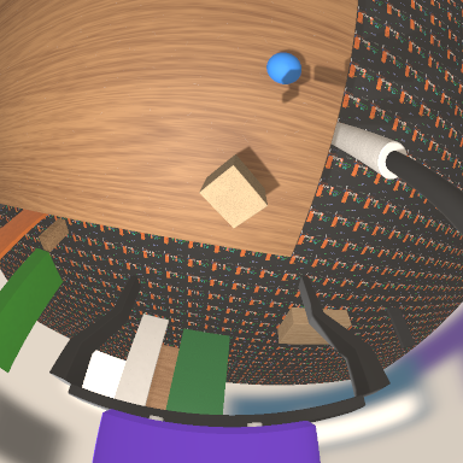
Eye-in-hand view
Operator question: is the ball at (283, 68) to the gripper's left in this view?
No.
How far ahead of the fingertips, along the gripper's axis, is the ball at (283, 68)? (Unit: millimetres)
270 mm.
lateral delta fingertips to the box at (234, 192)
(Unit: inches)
Right: 0.6 in.
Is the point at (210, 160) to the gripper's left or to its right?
Left.
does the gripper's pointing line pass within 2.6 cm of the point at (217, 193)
No.
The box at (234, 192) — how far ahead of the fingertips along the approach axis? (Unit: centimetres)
25.6 cm.
